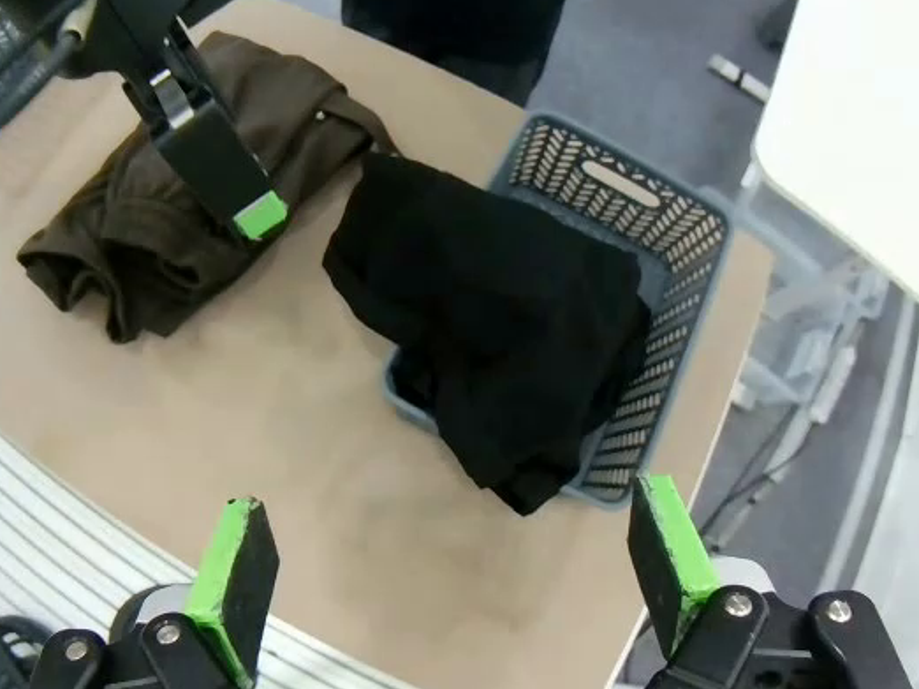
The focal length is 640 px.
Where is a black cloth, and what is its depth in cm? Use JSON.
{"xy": [518, 318], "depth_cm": 43.6}
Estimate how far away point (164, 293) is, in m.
0.56
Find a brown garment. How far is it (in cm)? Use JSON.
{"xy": [134, 238], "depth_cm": 51.2}
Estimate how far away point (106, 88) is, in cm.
63.7
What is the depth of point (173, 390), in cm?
56.8
